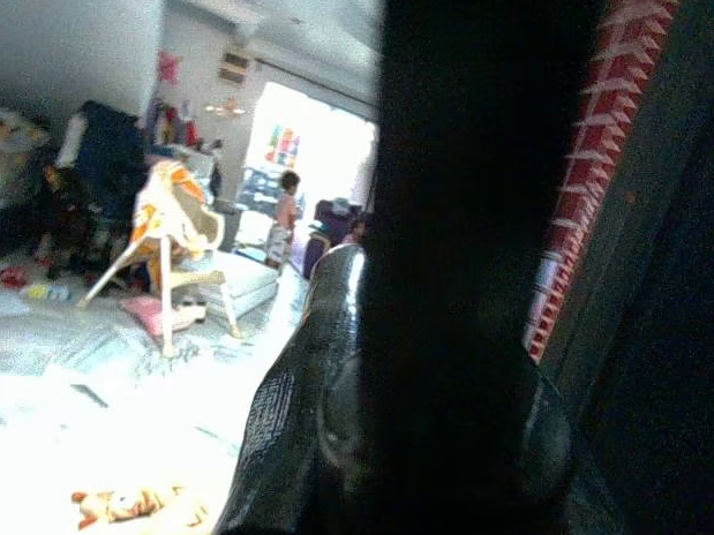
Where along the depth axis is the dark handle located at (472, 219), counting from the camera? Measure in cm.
6.4 cm
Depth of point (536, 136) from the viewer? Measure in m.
0.061 m
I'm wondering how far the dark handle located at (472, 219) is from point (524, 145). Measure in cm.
1.2 cm
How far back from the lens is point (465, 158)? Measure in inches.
2.5 in
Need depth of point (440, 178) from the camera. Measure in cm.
6.3 cm
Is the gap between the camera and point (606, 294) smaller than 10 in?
No
